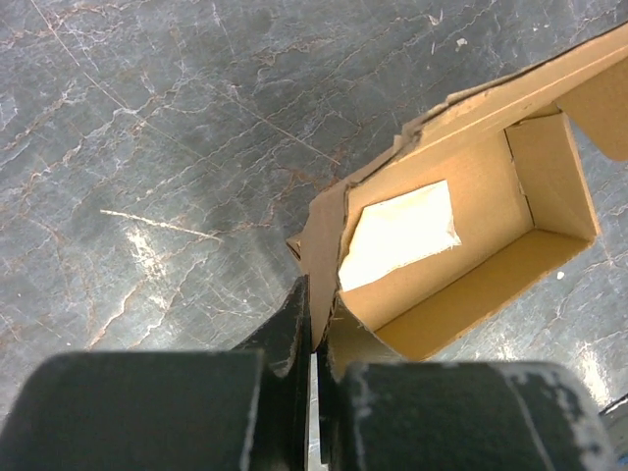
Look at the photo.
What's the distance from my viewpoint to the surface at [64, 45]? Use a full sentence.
From the viewpoint of this photo, the surface at [64, 45] is 0.199 m away.

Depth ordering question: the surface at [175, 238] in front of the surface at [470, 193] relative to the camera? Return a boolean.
true

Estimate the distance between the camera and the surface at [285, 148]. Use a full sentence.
Along the camera's viewing axis, the surface at [285, 148] is 0.240 m out.

